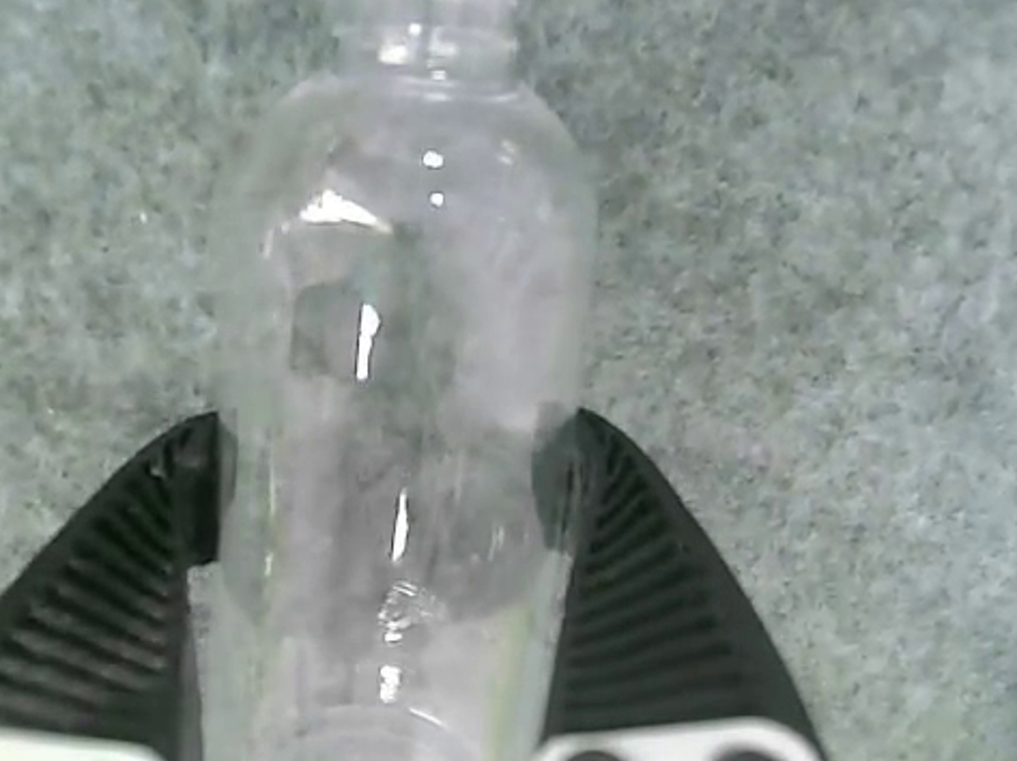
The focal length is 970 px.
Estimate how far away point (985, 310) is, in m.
0.15
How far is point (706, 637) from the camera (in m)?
0.09
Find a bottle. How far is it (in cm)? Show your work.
Position in the image: (403, 233)
Edge pixels: (218, 355), (581, 361)
Size in the image = √((581 - 218)² + (361 - 355)²) = 363 px
Real size ≈ 4.9 cm
Depth = focal length × real size / size in the image = 970 × 4.9 / 363 = 13.1 cm
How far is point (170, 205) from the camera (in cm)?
12.3
